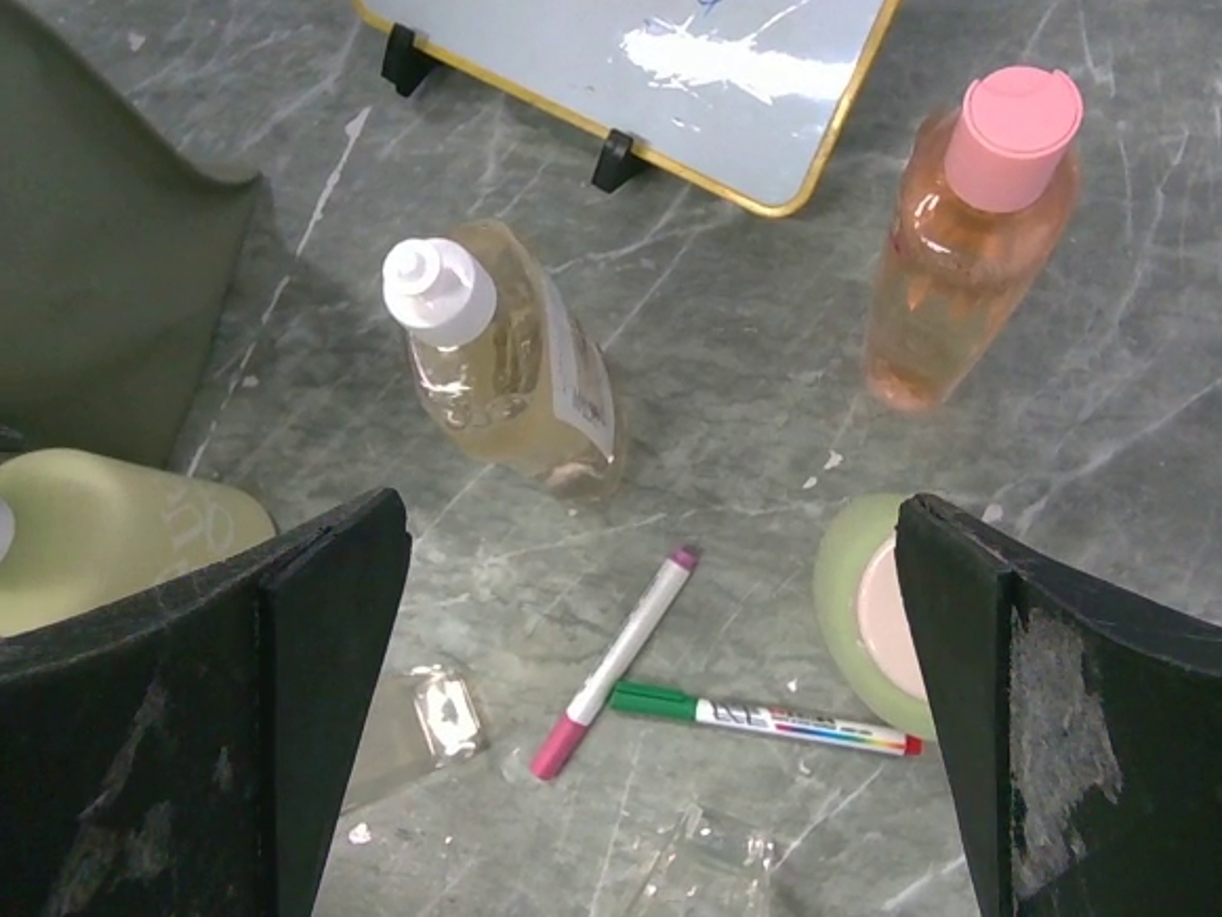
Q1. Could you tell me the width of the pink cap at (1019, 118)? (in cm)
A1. 2.8

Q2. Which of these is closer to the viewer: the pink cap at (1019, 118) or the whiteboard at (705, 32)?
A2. pink cap

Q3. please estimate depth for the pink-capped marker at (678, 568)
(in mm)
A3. 391

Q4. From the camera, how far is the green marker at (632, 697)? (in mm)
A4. 378

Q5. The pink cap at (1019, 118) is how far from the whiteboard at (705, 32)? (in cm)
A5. 22.7

